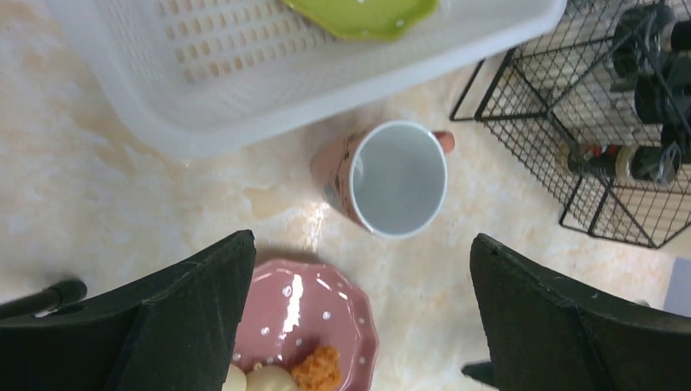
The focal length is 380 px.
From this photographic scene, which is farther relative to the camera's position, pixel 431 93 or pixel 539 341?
pixel 431 93

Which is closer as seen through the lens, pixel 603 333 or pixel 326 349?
pixel 603 333

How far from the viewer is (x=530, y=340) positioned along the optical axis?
93mm

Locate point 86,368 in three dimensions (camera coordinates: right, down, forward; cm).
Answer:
(-4.2, 2.8, 6.2)

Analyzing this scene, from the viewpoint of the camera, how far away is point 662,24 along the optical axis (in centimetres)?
28.4

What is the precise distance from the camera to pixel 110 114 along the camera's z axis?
263 mm

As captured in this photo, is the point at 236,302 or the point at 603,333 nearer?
the point at 603,333

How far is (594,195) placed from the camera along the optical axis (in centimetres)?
53.0

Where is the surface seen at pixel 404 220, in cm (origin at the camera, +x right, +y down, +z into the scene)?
(4.4, 1.8, 27.7)

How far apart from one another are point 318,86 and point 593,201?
0.48 metres

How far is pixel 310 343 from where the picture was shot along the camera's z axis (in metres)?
0.34

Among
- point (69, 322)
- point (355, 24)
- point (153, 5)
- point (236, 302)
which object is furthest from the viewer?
point (355, 24)

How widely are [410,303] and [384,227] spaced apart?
6.66 inches

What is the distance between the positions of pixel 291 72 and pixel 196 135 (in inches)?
5.25

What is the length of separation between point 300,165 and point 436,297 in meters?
0.22

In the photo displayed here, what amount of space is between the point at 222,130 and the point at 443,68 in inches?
6.05

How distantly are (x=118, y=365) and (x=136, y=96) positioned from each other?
0.15m

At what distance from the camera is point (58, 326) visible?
0.06m

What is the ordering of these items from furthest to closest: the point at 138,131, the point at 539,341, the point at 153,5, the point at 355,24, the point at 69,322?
the point at 355,24 > the point at 153,5 > the point at 138,131 > the point at 539,341 > the point at 69,322

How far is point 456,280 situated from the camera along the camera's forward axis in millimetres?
429

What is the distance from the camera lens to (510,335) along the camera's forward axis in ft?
0.35

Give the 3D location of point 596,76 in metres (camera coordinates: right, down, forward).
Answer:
(0.229, -0.109, 0.331)

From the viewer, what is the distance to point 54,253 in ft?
0.85
